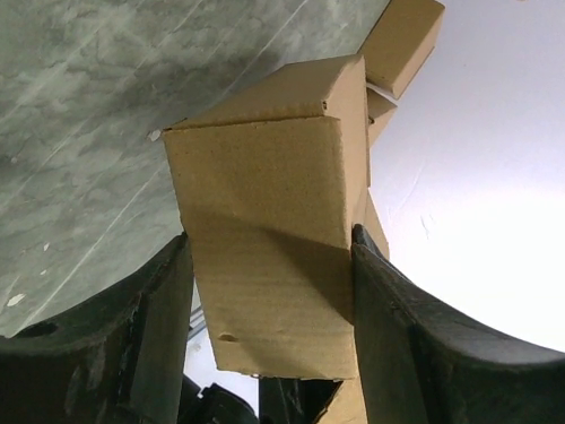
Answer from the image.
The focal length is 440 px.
- depth reading for the spot at pixel (527, 236): 26.3 inches
- the spot at pixel (502, 55) distance from lens: 25.8 inches
- distance between the spot at pixel (305, 170) and the spot at pixel (262, 318): 2.2 inches
- distant one of the spot at pixel (225, 417), the spot at pixel (250, 267): the spot at pixel (225, 417)
